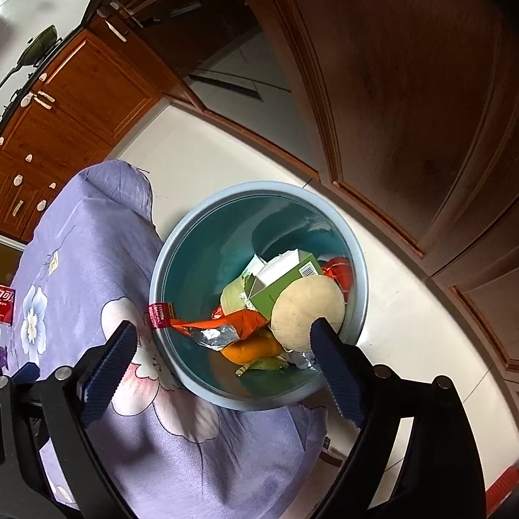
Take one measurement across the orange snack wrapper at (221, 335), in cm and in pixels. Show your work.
Actual span ≈ 3.2 cm
Edges: (219, 318), (223, 348)
Span in the image = √((223 - 219)² + (348 - 318)²) = 30 px
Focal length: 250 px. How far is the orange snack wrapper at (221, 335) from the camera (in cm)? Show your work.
Distance from the camera = focal length · actual span / span in the image = 250 · 3.2 / 30 = 26.7 cm
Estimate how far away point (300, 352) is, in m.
0.283
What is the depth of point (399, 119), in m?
0.200
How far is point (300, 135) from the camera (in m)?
0.472
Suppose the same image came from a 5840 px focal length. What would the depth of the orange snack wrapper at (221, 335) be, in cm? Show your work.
Distance from the camera = focal length · actual span / span in the image = 5840 · 3.2 / 30 = 622.9 cm
